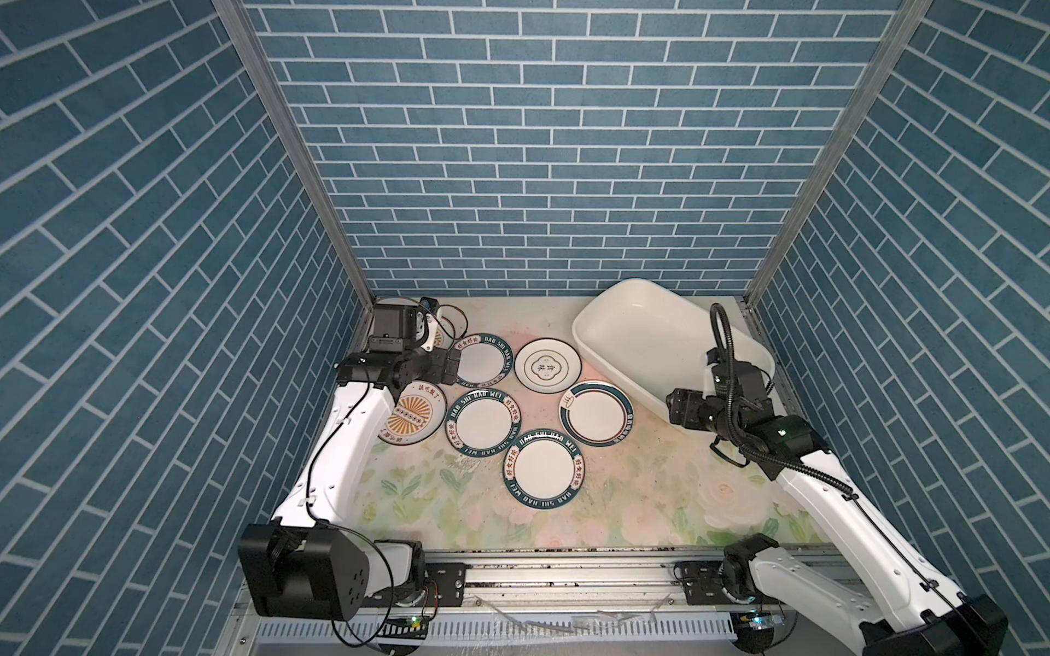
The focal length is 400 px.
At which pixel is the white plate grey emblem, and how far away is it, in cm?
(546, 364), 107.4 cm
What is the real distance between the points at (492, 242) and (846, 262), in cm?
84.8
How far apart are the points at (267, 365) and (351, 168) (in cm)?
49.0
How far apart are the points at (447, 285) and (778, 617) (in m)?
1.102
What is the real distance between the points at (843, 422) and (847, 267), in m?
0.345
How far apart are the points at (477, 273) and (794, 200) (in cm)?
87.0
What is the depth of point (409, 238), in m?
1.105
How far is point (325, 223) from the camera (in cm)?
103.7
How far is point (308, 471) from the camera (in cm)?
43.9
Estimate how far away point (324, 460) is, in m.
0.446
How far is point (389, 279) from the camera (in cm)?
122.5
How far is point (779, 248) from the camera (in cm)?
110.5
